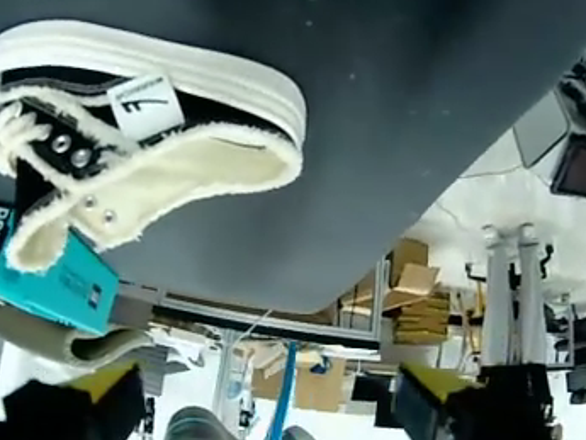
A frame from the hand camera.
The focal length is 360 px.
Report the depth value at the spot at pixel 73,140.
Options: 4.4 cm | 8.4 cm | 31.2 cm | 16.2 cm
16.2 cm
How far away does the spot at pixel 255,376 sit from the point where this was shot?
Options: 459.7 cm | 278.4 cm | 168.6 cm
168.6 cm
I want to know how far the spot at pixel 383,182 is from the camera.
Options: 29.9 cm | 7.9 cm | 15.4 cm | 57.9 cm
29.9 cm
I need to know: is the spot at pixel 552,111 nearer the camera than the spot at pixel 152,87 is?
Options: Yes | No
No
